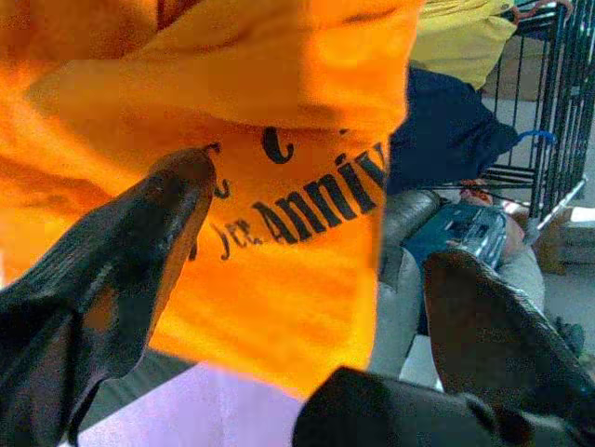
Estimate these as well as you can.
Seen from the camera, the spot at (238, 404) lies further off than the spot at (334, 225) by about 59 cm.
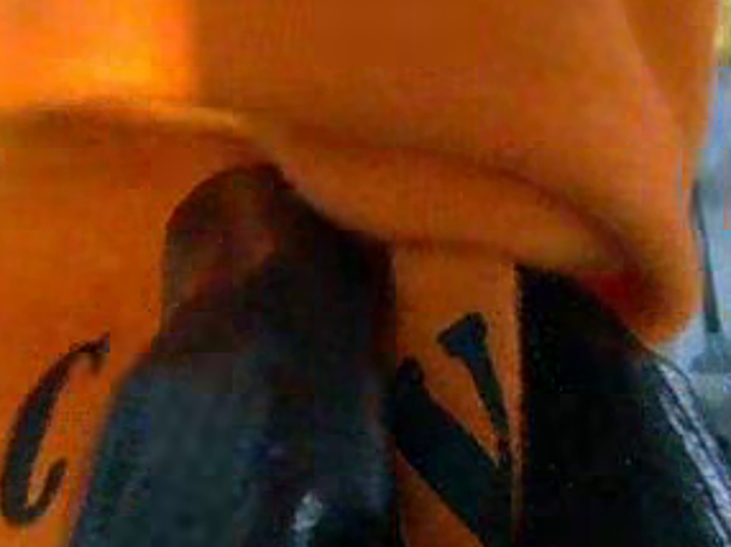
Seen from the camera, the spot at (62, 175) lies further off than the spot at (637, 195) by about 3 cm.
